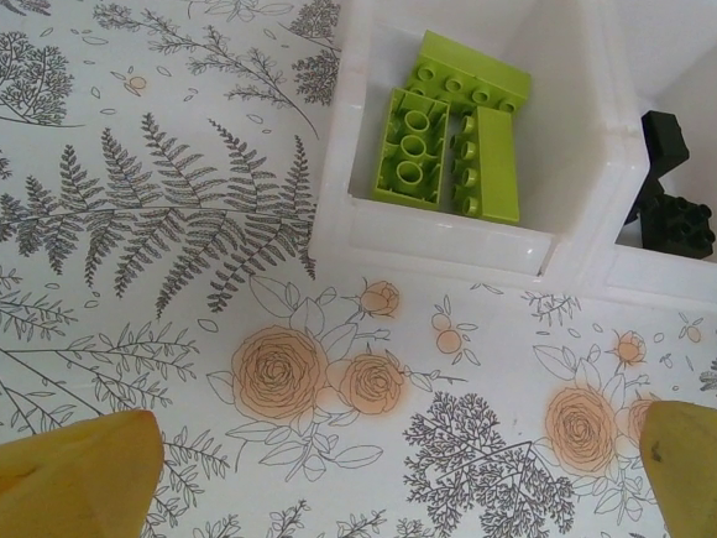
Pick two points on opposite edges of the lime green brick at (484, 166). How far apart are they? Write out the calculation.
Real span ≈ 3.2 cm
Edge pixels: (452, 168), (514, 165)
Span in pixels = sqrt((514 - 452)^2 + (168 - 165)^2) = 62 px
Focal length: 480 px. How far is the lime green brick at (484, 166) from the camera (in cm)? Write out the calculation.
Distance from the camera = focal length * real span / span in pixels = 480 * 3.2 / 62 = 24.8 cm
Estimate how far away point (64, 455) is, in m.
0.073
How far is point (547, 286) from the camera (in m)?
0.224
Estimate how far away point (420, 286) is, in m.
0.239
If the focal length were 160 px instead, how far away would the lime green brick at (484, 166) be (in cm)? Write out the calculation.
Distance from the camera = focal length * real span / span in pixels = 160 * 3.2 / 62 = 8.3 cm
